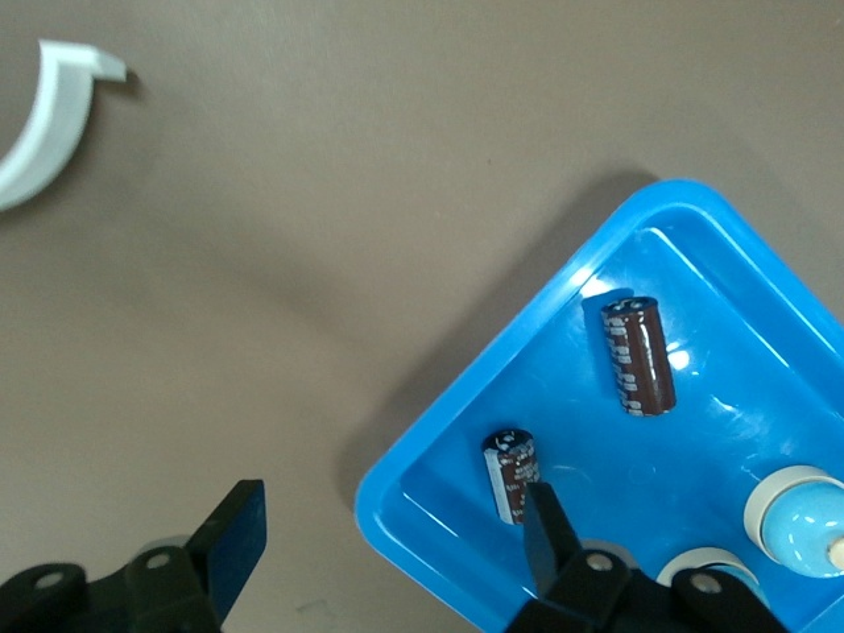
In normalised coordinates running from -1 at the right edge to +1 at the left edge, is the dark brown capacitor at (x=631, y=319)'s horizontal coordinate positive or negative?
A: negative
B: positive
A: negative
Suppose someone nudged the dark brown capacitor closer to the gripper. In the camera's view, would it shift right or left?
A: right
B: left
B: left
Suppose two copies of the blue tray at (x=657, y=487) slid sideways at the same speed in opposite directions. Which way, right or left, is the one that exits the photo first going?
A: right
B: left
A: right
